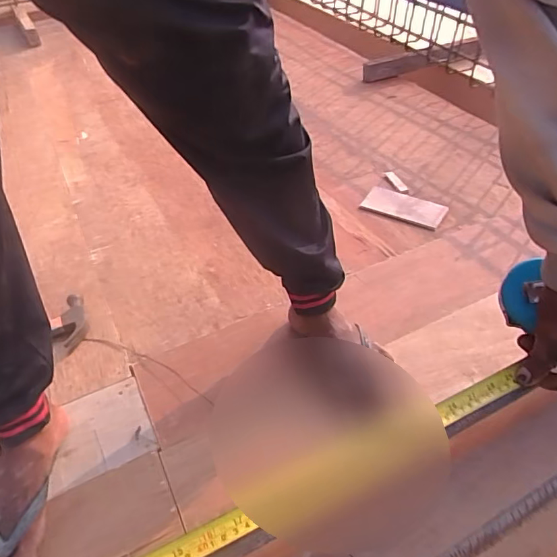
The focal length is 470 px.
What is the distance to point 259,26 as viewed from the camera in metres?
0.495

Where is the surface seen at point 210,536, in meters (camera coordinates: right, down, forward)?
(-0.054, 0.203, 0.368)

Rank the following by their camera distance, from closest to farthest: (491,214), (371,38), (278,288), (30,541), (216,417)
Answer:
(30,541)
(216,417)
(278,288)
(491,214)
(371,38)

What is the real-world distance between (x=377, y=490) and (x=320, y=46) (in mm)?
1762

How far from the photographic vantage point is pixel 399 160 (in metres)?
1.249

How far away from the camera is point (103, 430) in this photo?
703 mm

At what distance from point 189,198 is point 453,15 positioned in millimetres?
1009

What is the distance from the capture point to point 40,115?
57.41 inches

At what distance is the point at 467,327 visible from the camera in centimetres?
85.0

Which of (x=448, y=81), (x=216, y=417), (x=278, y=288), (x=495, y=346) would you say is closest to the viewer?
(x=216, y=417)

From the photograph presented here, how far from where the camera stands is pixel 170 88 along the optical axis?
1.635 feet

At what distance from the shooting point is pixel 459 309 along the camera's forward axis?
0.838m

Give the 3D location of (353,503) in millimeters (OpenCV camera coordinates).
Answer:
(136, 407, 846)

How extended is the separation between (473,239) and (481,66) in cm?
67.7

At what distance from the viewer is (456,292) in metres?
0.859

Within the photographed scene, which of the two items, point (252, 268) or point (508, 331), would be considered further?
point (252, 268)

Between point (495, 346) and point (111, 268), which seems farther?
point (111, 268)

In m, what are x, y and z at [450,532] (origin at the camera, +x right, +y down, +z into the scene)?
(0.285, 0.420, 0.773)

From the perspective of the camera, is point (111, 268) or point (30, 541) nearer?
point (30, 541)

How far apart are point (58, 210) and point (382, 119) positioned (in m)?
0.953

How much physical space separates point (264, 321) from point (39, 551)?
1.517ft

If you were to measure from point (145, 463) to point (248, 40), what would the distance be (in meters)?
0.563

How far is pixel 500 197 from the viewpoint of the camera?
112.5 cm
